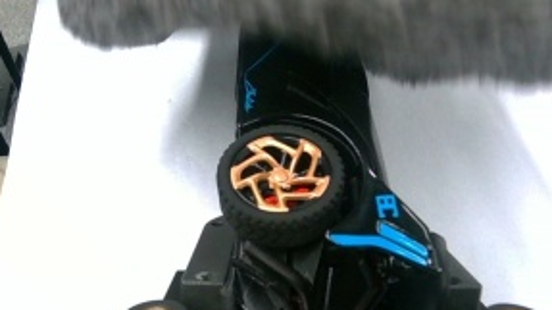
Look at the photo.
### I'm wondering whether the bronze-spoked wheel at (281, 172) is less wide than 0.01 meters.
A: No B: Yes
A

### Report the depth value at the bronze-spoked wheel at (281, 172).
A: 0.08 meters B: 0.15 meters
A

